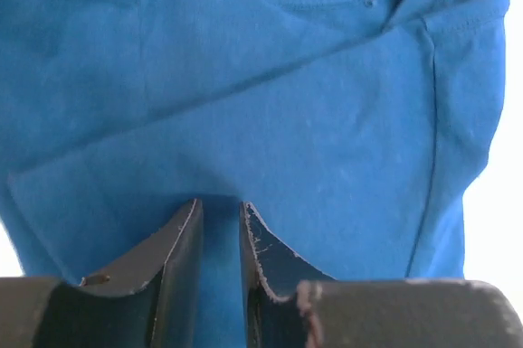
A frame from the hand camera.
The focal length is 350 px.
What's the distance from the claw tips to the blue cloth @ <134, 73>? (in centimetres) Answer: Distance from the fingertips to the blue cloth: 6.4cm.
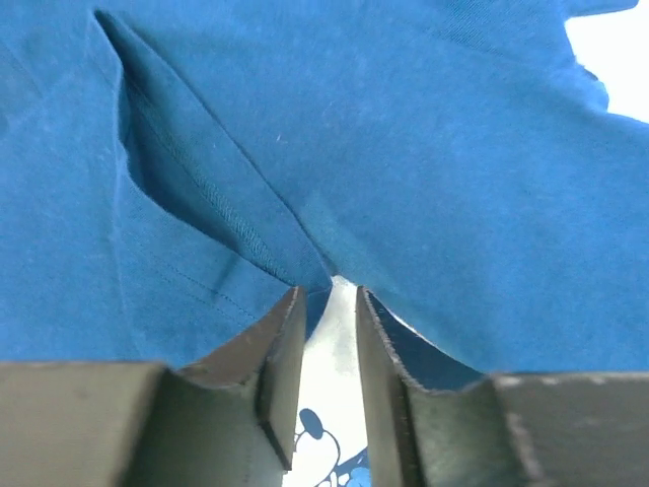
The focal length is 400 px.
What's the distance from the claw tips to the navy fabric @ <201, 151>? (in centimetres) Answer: Distance from the fingertips to the navy fabric @ <201, 151>: 8.1cm.
